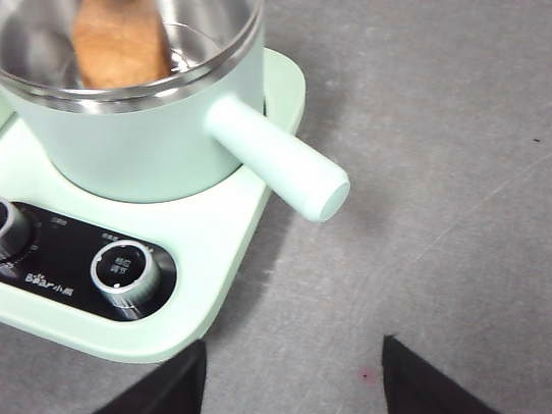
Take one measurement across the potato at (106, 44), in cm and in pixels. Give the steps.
True size ≈ 4.9 cm
Endpoints: (73, 44), (166, 44)
Size in the image = 166 - 73 = 93 px
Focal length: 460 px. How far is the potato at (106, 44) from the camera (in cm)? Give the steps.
Distance = focal length · true size / size in the image = 460 · 4.9 / 93 = 24.2 cm
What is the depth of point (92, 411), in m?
0.288
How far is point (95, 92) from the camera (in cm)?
21.8
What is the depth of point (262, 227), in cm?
35.7
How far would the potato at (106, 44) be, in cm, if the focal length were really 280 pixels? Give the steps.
Distance = focal length · true size / size in the image = 280 · 4.9 / 93 = 14.8 cm
